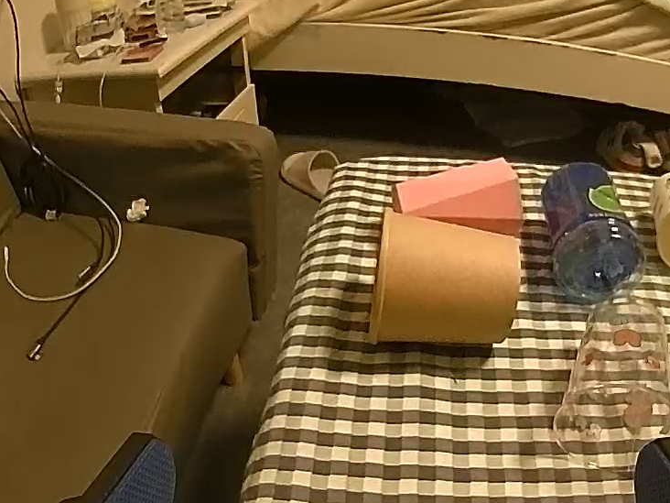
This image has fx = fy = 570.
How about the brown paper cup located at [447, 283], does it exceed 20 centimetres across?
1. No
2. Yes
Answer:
1. No
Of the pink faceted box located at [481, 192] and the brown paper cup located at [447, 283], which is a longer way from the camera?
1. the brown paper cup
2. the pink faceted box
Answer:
2. the pink faceted box
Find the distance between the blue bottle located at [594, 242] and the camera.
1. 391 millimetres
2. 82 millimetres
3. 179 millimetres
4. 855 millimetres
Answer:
1. 391 millimetres
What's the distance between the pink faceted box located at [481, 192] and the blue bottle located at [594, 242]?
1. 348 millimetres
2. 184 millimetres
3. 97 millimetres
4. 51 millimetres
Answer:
3. 97 millimetres
